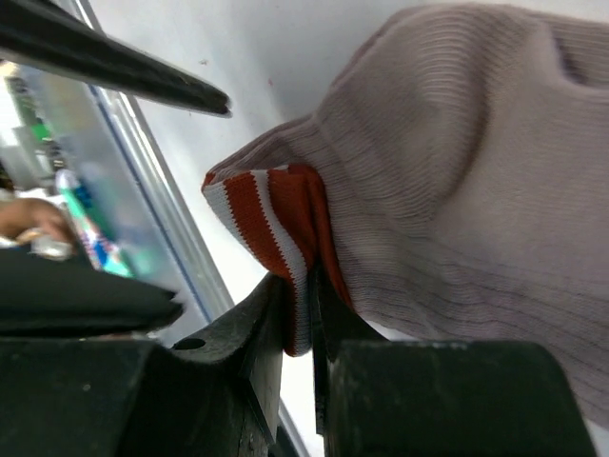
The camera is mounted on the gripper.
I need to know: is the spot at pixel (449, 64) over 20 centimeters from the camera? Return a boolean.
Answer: false
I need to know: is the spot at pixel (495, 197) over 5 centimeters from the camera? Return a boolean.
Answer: true
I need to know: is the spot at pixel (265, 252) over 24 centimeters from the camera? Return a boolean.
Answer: false
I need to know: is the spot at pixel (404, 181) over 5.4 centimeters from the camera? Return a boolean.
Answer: true
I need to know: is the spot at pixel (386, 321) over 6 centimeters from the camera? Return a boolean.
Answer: true
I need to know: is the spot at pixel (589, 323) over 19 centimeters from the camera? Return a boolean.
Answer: false
